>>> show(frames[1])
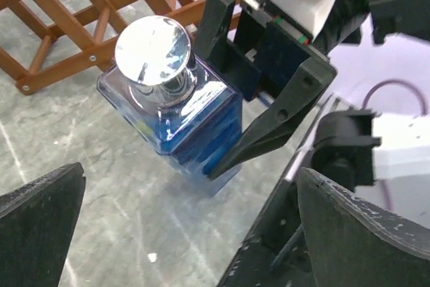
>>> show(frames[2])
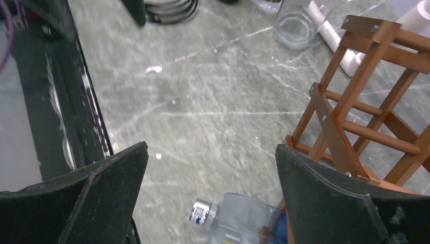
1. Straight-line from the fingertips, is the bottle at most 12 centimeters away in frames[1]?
Yes
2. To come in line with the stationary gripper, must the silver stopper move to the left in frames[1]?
No
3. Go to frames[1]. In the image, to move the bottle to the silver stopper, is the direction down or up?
Up
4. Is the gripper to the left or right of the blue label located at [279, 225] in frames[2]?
Left
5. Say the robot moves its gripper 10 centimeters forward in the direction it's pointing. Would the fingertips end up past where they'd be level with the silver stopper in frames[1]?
Yes
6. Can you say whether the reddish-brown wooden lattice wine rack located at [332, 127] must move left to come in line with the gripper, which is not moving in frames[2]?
Yes
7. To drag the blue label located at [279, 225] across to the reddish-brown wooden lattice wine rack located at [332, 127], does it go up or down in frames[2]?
Up
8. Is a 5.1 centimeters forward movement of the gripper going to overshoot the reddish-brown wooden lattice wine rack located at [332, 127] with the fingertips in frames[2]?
No
